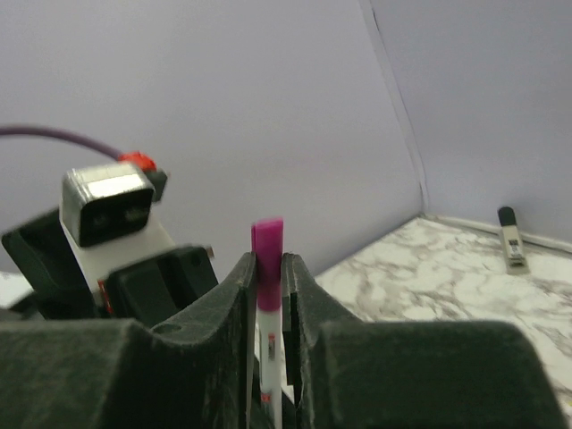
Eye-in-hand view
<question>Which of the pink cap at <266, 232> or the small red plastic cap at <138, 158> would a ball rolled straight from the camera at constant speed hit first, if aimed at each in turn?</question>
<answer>the pink cap</answer>
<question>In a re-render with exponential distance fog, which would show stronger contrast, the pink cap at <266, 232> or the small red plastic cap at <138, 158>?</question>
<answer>the pink cap</answer>
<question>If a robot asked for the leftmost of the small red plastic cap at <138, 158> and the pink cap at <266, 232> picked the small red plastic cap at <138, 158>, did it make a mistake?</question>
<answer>no</answer>
